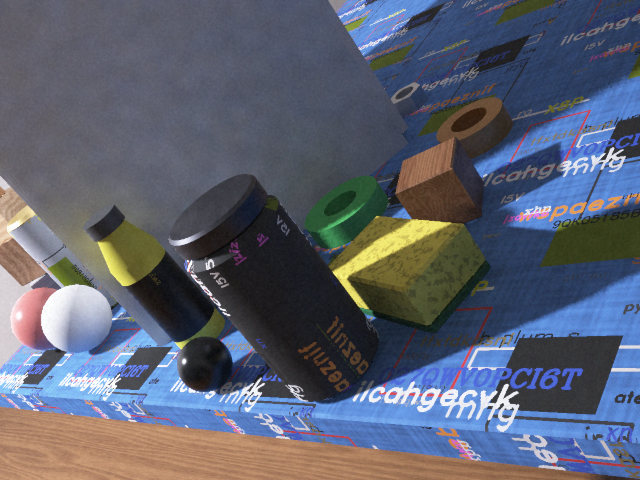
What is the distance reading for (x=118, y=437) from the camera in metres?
2.00

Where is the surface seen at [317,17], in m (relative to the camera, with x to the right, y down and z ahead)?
(-0.002, -0.188, 0.646)

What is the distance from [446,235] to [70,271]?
0.47 meters

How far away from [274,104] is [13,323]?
1.223ft

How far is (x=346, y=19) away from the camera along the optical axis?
1256 mm

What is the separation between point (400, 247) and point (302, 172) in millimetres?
216

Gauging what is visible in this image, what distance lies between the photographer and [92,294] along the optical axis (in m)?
0.74

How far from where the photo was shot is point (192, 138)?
634 millimetres

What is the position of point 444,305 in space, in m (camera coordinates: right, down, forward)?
(0.074, 0.039, 0.456)

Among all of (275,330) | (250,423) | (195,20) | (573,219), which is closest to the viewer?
(275,330)

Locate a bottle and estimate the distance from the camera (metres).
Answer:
(153,278), 0.590 metres

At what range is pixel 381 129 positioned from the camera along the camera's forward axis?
691mm

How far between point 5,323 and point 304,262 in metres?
2.64

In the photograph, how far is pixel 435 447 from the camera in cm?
41.2

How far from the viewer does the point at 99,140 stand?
0.61m

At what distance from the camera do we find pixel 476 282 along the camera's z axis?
468mm

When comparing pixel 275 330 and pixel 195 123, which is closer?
pixel 275 330

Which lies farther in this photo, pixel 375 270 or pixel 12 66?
pixel 12 66
